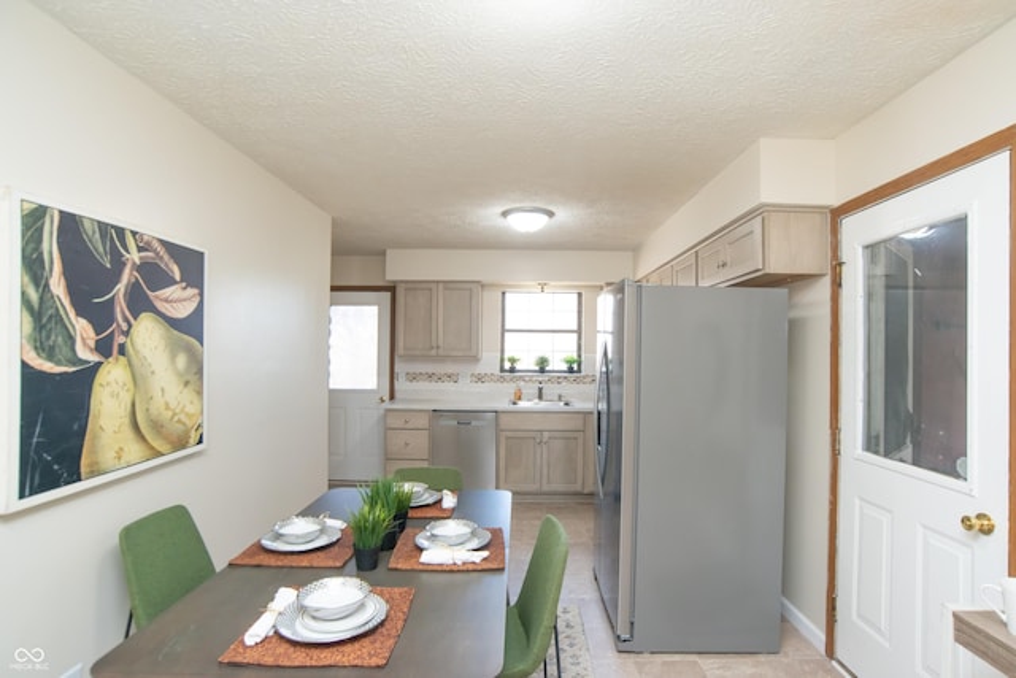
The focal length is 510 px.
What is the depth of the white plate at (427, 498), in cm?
225.9
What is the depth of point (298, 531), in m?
1.794
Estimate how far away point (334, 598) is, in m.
1.292
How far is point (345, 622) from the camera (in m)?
1.233
